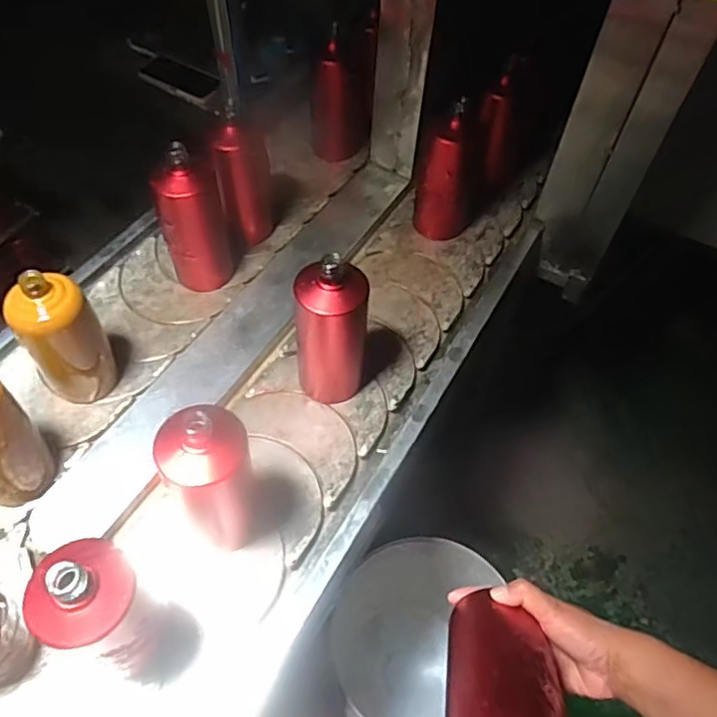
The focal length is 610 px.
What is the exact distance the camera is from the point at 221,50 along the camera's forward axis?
3.347ft

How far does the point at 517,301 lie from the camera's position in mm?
1457

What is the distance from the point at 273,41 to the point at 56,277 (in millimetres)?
1048

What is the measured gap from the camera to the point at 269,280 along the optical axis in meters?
0.874

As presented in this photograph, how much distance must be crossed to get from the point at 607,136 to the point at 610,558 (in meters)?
0.911

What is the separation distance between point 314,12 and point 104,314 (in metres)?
0.924

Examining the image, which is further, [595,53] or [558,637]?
[595,53]

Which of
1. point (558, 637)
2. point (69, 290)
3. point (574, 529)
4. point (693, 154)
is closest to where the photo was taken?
point (558, 637)

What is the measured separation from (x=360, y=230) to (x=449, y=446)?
637 mm

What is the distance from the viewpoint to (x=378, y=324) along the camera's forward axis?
2.797ft

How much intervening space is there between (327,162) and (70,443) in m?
0.601

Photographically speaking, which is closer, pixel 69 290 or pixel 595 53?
pixel 69 290

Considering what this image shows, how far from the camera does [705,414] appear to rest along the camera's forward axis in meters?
1.341

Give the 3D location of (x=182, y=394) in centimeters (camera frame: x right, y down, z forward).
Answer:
(-21.7, 4.5, 75.9)

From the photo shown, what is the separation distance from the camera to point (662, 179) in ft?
3.929

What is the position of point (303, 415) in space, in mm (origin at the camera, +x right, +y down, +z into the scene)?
(-69, 71, 761)

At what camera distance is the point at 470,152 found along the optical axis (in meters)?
0.908

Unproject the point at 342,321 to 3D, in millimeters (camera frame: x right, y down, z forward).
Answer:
(-18, -41, 680)

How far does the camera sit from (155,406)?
75.0 centimetres

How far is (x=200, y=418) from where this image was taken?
52.0cm

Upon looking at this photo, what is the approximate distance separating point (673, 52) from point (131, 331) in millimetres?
742

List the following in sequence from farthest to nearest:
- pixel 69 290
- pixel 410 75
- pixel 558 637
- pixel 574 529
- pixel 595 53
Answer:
pixel 574 529 → pixel 410 75 → pixel 595 53 → pixel 69 290 → pixel 558 637

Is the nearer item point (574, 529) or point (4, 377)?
point (4, 377)
